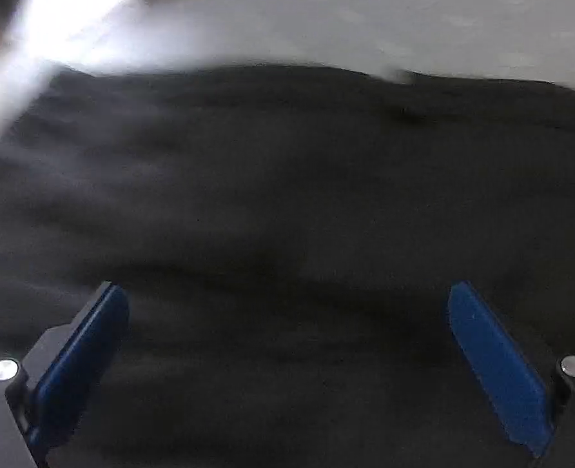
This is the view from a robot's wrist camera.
Q1. I need the actual distance from the point at (410, 345) to the flat black jacket located at (352, 195), not the on-screen one.
A1. roughly 9.8 cm

Q2. I need the actual distance from the point at (375, 51) to the point at (407, 177), not the on-screen one.
A2. roughly 17.0 cm

Q3. I need the actual distance from the point at (177, 15) to the point at (260, 248), not the on-screen one.
A3. roughly 39.3 cm

Q4. I need the actual distance from the point at (474, 326) to the point at (541, 132), not the on-screen one.
A4. roughly 19.4 cm

Q5. Which is further into the scene, the point at (375, 51) or the point at (541, 132)?
A5. the point at (375, 51)

Q6. Pick the farther one: the point at (410, 345) or the point at (407, 177).
A6. the point at (407, 177)

Q7. Camera-to-flat black jacket located at (352, 195) range?
A7. roughly 24.1 cm

Q8. depth of the point at (260, 248)
A8. roughly 24.0 cm

